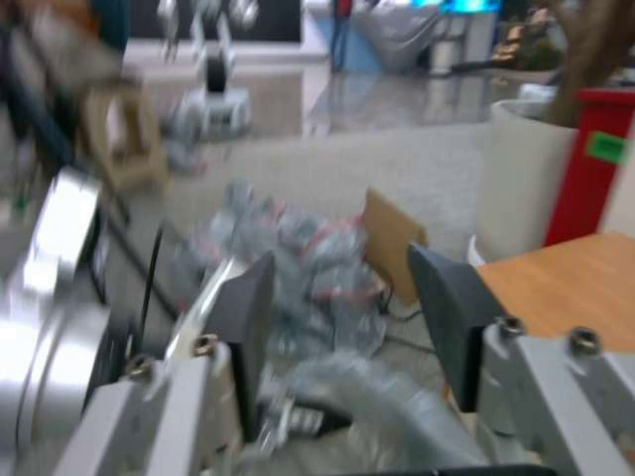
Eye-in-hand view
[request] From where the camera stands, is pixel (x=380, y=240) or pixel (x=603, y=166) closer?
[reply] Pixel (x=603, y=166).
[request] Which is the more distant of pixel (x=545, y=318) and pixel (x=373, y=235)?
[reply] Pixel (x=373, y=235).
[request] If you measured from the camera, would pixel (x=588, y=169) or pixel (x=500, y=198) be closer?
[reply] Pixel (x=588, y=169).
[request] Can you tell how far pixel (x=612, y=51) is from the camera, in centimetres?
[reply] About 84.8 cm.
[request] how far away is pixel (x=380, y=240) from pixel (x=612, y=51)
Answer in centimetres.
[reply] About 74.7 cm.
